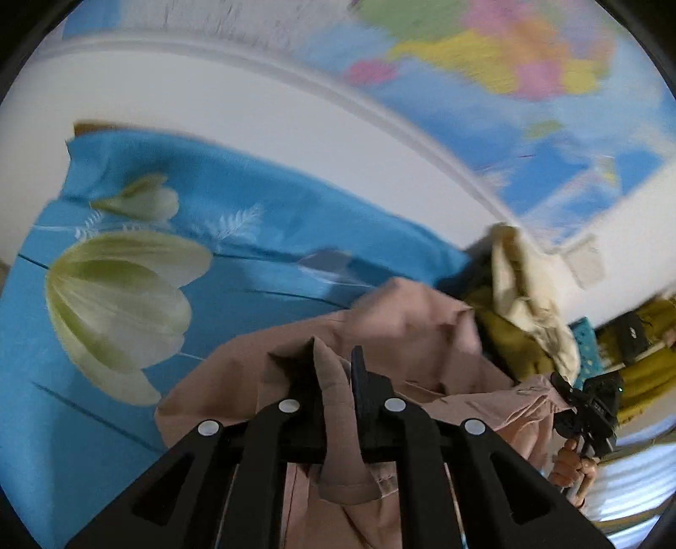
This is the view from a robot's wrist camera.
Comparing the spot at (453, 239) and the spot at (382, 152), the smaller distance from the camera belongs to the spot at (382, 152).
Comparing the spot at (341, 166) and the spot at (158, 437), the smaller distance from the camera belongs to the spot at (158, 437).
The distance between the camera and the spot at (325, 158) comes out to 24.9 centimetres.
Measured point to point, the spot at (341, 166) and the spot at (382, 152) are 4.7 centimetres apart.
In this image, the depth of the spot at (382, 181) is roughly 27.6 centimetres.
The range from the camera to the spot at (483, 197) is 28.0 centimetres.
From the spot at (382, 181) to the spot at (325, 158) it is 7.1 centimetres.
